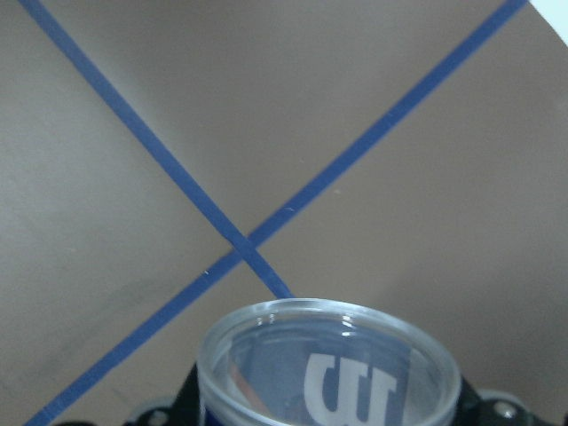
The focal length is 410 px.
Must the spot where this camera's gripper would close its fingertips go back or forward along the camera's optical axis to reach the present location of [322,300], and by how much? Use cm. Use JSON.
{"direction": "forward", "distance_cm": 4.0}

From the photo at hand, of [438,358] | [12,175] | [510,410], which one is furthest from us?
[12,175]

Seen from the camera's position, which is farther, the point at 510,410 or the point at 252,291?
the point at 252,291

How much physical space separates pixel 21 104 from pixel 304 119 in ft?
0.57

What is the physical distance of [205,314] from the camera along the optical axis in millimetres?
259

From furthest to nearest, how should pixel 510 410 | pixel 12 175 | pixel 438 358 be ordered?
pixel 12 175 > pixel 438 358 > pixel 510 410

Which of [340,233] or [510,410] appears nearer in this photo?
[510,410]

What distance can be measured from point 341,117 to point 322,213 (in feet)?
0.20

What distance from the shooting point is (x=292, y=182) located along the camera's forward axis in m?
0.26

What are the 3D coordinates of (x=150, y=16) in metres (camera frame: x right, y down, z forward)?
(-0.083, -0.122, 0.252)

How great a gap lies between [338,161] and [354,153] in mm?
11

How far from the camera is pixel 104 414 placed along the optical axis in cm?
25.9

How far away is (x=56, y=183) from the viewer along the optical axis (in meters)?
0.25

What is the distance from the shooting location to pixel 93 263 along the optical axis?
25.6 centimetres

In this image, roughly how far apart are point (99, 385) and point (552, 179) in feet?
1.04

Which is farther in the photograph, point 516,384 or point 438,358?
point 516,384

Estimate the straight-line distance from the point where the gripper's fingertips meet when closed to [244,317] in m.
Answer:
0.05

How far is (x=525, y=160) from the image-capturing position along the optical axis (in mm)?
264

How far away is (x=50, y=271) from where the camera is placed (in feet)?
0.84

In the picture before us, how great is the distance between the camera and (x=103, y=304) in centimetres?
25.7

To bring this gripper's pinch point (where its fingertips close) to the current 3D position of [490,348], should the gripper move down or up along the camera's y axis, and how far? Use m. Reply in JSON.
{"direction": "down", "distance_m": 0.029}

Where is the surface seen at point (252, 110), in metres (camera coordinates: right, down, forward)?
(-0.020, -0.065, 0.257)

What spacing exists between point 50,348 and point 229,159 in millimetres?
163

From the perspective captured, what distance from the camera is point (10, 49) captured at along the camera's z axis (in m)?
0.25

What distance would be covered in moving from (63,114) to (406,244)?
0.23m

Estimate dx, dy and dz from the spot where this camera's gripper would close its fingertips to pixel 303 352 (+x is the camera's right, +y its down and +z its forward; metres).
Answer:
(-0.004, 0.003, 0.020)

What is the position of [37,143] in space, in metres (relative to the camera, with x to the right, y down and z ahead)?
(-0.152, -0.044, 0.252)
